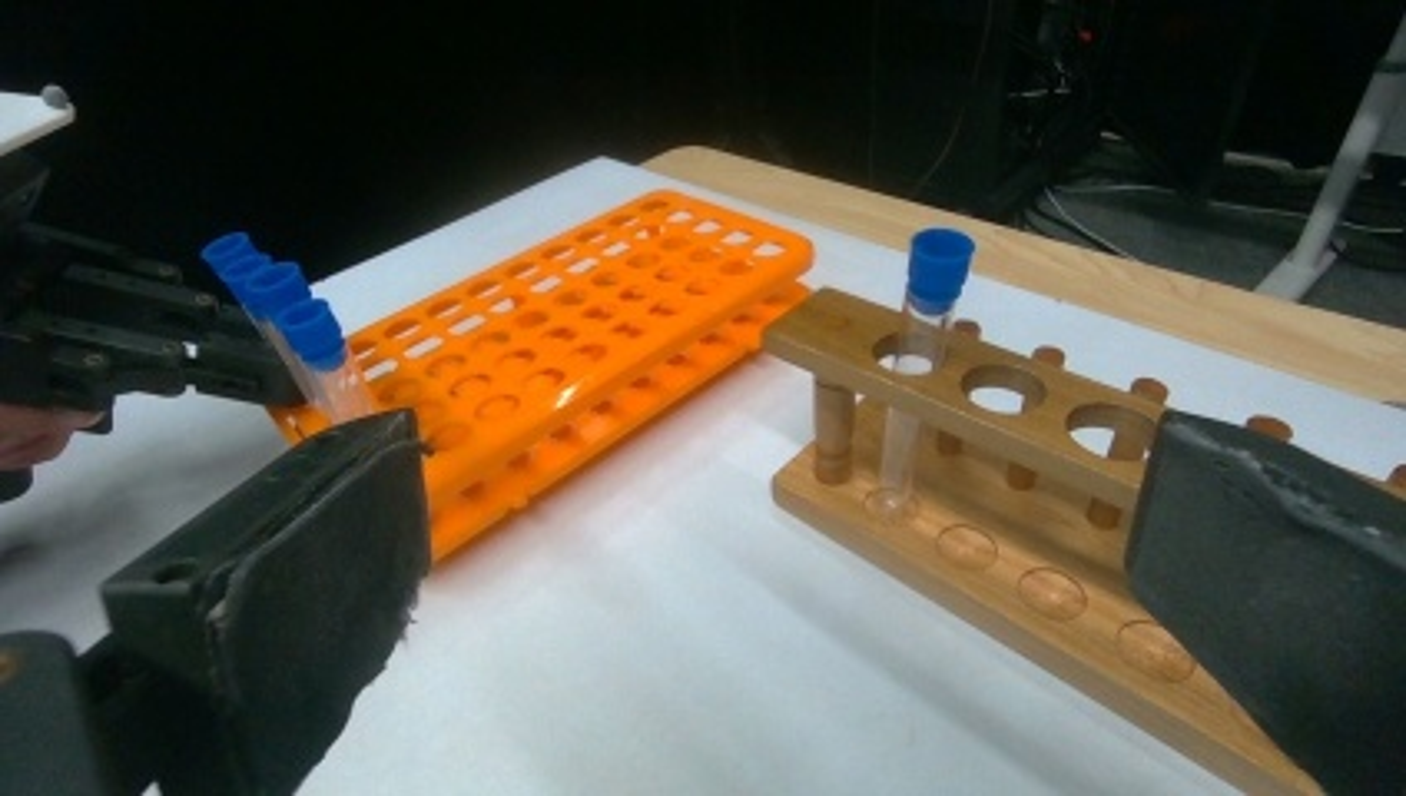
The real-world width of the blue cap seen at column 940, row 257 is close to 14 millimetres.
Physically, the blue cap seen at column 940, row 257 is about 21 millimetres in length.
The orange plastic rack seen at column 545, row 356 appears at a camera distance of 306 millimetres.
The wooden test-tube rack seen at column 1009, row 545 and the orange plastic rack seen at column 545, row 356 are 194 millimetres apart.
